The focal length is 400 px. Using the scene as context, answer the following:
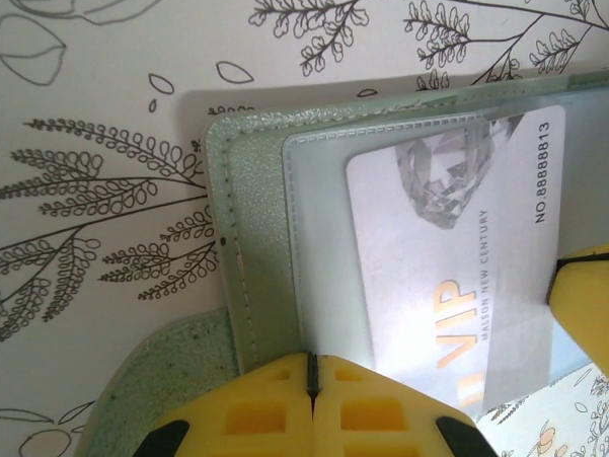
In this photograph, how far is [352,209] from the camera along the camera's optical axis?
85 mm

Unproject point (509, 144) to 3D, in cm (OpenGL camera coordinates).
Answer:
(5.0, 2.1, -9.6)

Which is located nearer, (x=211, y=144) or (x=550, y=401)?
(x=211, y=144)

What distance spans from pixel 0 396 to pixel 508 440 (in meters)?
0.168

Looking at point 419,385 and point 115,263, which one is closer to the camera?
point 115,263

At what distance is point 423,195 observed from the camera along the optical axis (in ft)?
0.296

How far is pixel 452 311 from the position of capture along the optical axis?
10.4cm

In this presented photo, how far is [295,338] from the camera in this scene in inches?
3.53

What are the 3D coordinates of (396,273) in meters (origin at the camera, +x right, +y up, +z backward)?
(0.022, -0.011, -0.094)

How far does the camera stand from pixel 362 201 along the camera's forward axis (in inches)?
3.36

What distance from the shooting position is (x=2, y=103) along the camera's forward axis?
60 millimetres

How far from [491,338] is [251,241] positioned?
78 mm

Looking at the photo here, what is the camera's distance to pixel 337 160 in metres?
0.081

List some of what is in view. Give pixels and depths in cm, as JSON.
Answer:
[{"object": "card holder", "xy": [245, 220], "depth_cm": 7.8}, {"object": "pale credit card", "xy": [453, 281], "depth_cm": 10.1}]

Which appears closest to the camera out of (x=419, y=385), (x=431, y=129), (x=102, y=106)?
(x=102, y=106)

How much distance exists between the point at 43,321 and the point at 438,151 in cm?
8.7

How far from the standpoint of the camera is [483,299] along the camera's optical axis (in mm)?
106
